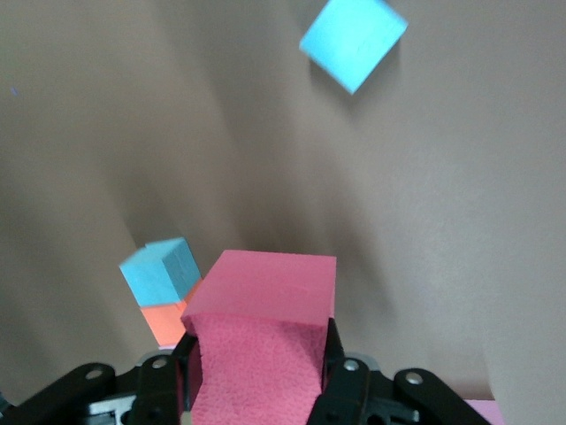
### The light blue block at (160, 274) width? Answer in centimetres. Digits only.
8.0

### Between the dark pink block at (258, 313) and the light blue block at (160, 274), which is nearer the lens?
dark pink block

